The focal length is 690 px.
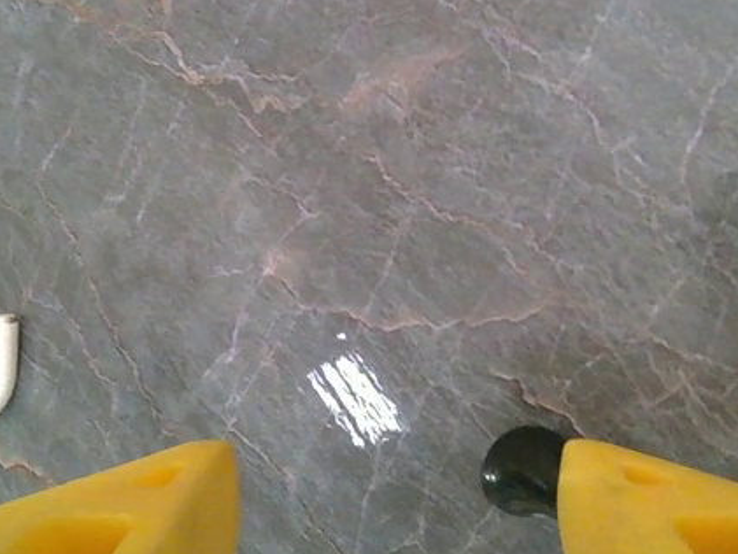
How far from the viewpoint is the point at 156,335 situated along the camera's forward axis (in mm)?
167

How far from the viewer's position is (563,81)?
115mm

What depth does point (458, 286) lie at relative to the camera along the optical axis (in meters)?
0.127

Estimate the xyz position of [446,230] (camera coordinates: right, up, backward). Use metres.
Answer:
(0.015, 0.009, -0.128)

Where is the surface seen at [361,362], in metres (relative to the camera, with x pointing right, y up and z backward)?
(-0.001, -0.017, -0.138)

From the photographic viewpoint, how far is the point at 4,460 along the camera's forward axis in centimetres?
19.8

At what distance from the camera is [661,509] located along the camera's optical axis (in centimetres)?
7.2

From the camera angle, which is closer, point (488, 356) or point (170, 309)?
point (488, 356)

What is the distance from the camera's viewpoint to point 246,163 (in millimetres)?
151

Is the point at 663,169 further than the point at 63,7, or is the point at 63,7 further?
the point at 63,7

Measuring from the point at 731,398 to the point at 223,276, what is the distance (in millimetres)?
104

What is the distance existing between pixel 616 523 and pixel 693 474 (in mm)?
13

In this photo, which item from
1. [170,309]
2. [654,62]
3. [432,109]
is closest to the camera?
[654,62]

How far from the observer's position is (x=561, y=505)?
9.5 centimetres

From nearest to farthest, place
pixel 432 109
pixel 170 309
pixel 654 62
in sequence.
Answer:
pixel 654 62 → pixel 432 109 → pixel 170 309

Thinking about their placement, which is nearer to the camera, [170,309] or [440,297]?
[440,297]

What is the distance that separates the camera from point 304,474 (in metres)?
0.147

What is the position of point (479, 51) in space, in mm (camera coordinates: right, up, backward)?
(20, 42, -123)

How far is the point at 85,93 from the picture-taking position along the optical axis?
17.7 centimetres

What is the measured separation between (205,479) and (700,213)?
0.082 meters

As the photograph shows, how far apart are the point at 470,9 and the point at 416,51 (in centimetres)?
1.3

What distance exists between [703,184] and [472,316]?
0.045 m

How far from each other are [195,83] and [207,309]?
0.052m
